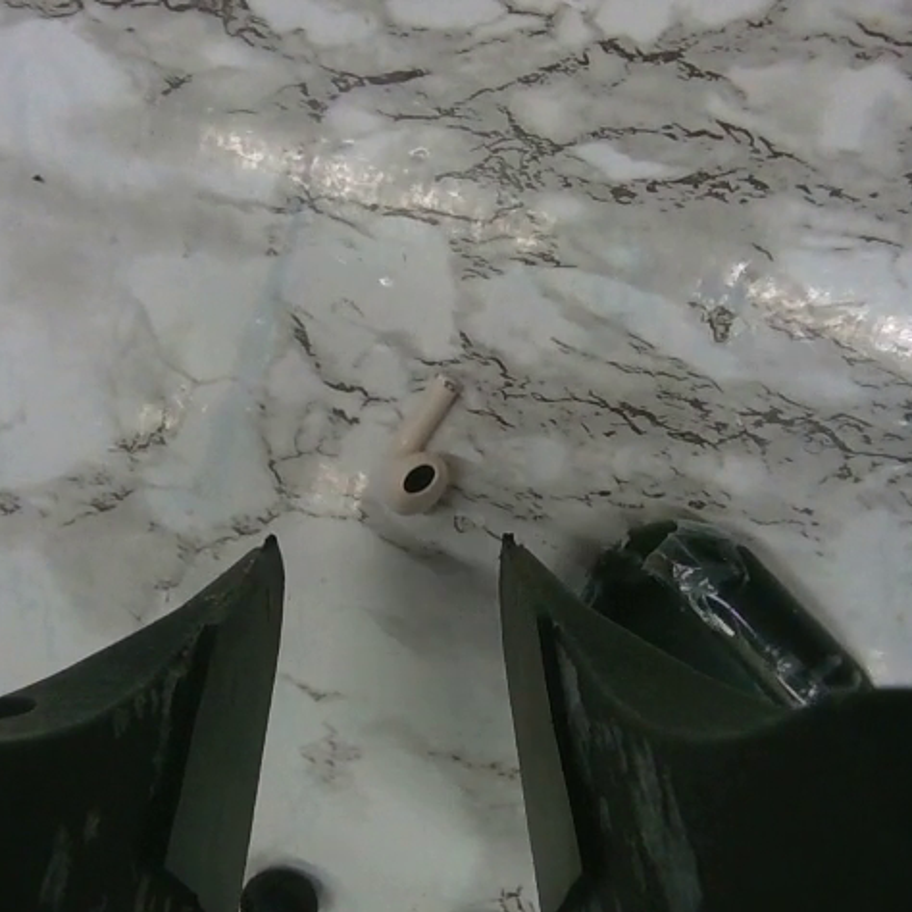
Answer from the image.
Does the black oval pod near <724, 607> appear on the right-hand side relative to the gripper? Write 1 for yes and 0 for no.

1

